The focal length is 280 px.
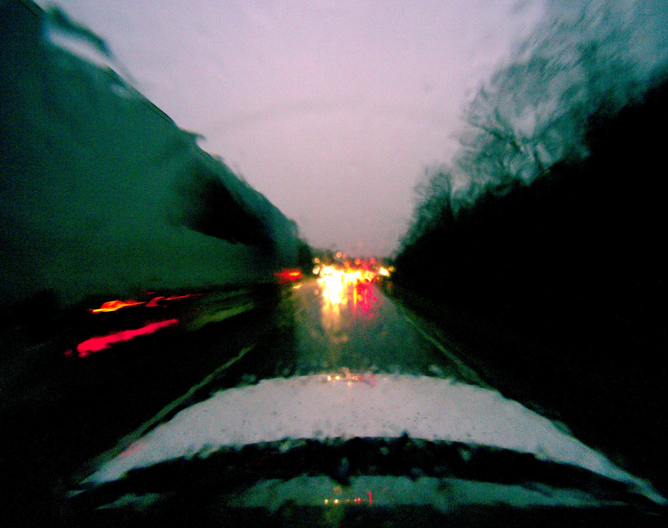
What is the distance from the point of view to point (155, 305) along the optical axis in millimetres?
4235

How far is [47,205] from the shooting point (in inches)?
113

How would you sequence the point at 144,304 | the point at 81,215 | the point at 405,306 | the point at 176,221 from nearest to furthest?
the point at 81,215, the point at 144,304, the point at 176,221, the point at 405,306

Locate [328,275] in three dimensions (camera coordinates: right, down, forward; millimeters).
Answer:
(-723, 1859, 43551)

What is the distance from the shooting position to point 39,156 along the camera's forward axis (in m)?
2.82

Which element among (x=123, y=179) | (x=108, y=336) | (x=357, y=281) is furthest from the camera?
(x=357, y=281)

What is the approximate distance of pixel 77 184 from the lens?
3172mm

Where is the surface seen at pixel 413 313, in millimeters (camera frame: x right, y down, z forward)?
(2844, 1739, 9608)

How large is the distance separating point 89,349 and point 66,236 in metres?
1.27

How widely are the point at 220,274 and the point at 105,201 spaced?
9.72 ft

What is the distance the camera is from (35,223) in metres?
2.79

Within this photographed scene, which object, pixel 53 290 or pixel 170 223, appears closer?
pixel 53 290

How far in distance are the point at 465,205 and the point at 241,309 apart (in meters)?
18.9

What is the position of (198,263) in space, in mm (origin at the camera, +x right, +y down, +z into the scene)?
(-2579, 3, 5447)

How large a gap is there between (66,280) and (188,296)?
210 cm

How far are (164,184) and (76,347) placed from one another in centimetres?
252

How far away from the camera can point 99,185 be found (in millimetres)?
3429

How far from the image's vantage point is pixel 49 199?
2.91 m

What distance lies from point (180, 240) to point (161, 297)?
1.04 metres

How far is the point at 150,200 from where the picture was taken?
4.26 meters

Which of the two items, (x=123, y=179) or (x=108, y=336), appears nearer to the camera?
(x=108, y=336)

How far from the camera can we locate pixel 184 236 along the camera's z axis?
16.6ft

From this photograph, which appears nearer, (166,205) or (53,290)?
(53,290)
